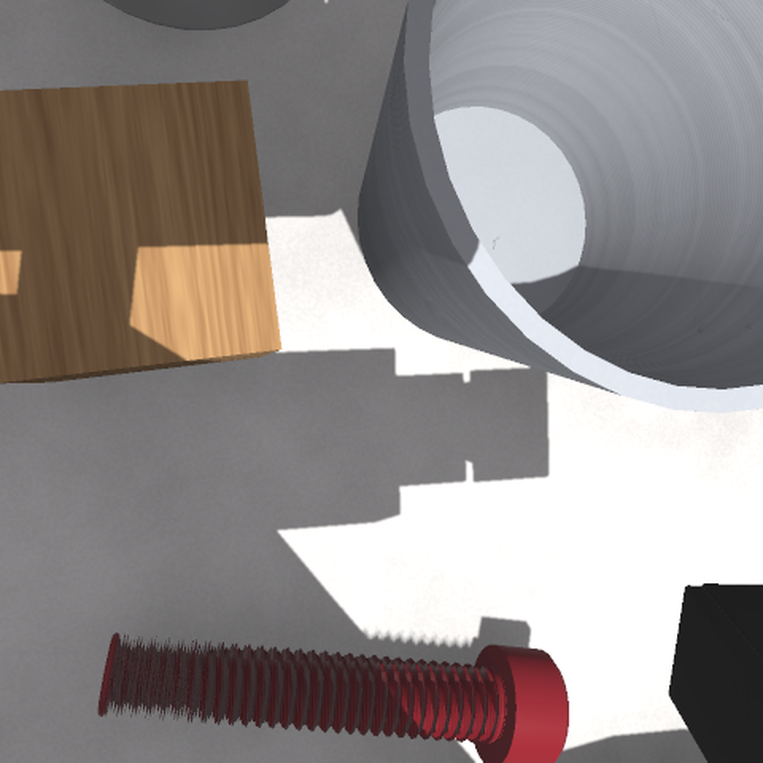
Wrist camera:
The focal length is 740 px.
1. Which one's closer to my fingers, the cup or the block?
The block
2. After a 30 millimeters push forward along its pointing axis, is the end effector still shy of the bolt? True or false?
True
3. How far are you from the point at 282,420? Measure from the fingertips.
78 millimeters
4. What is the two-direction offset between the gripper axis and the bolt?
Right: 5 millimeters / down: 47 millimeters
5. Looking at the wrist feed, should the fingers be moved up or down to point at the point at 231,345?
Up
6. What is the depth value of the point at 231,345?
118 millimeters
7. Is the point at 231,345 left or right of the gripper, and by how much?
Left: 14 millimeters
